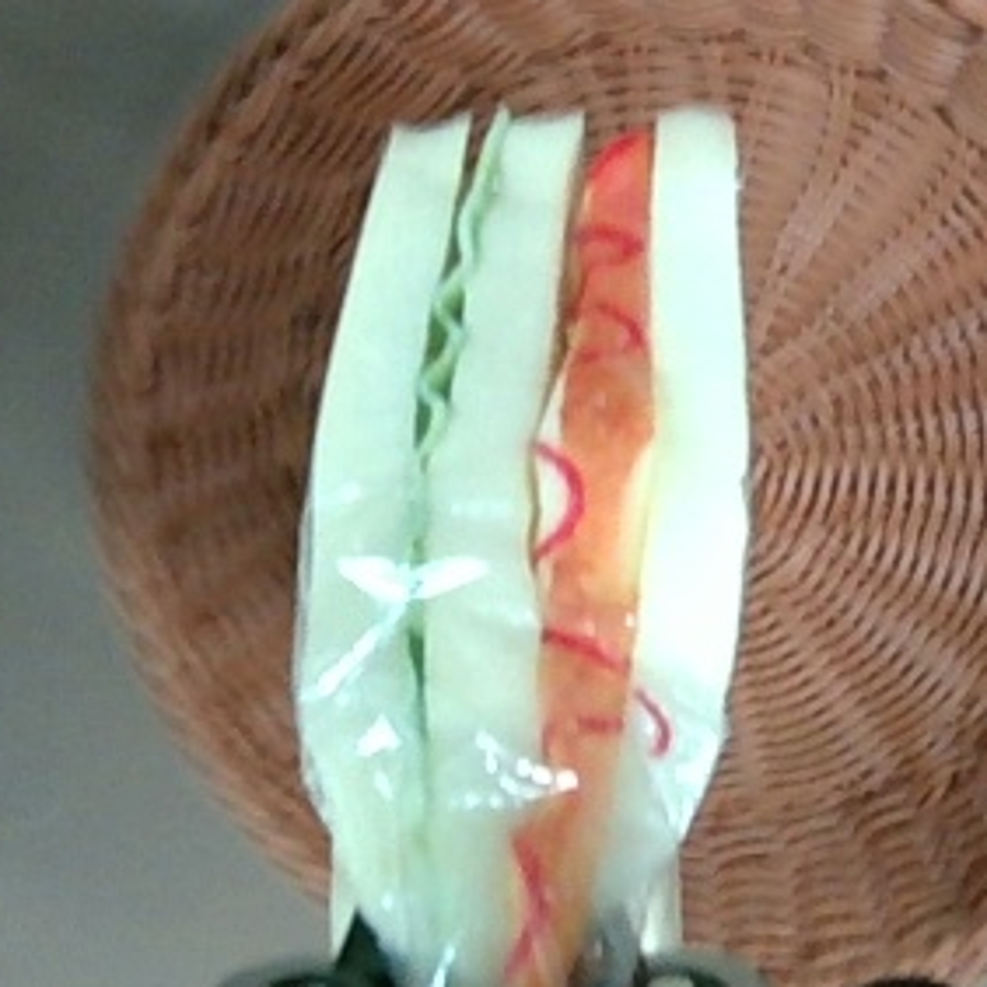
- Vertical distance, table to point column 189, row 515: 38 mm
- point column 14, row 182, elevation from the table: 0 mm
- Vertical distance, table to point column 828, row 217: 15 mm
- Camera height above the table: 362 mm
